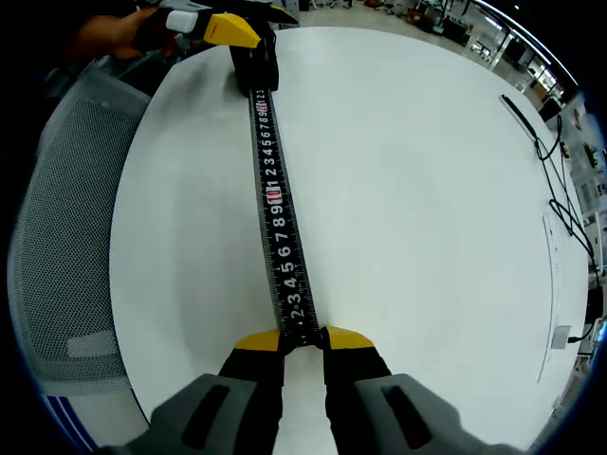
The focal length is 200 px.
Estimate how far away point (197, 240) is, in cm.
14.5
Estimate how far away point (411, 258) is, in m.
0.14
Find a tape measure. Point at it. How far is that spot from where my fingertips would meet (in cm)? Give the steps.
Where the fingertips would meet: at (311, 326), depth ≈ 12.5 cm
Tape measure: at (285, 263), depth ≈ 11.6 cm
Ahead = object depth − fingertip depth = 11.6 − 12.5 = -0.9 cm
Right of the fingertips ≈ -1.6 cm
Down from the fingertips ≈ -4.5 cm
Distance = √(ahead² + right² + down²) = √((-0.9)² + (-1.6)² + (-4.5)²) = 4.9 cm
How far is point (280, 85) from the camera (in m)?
0.18
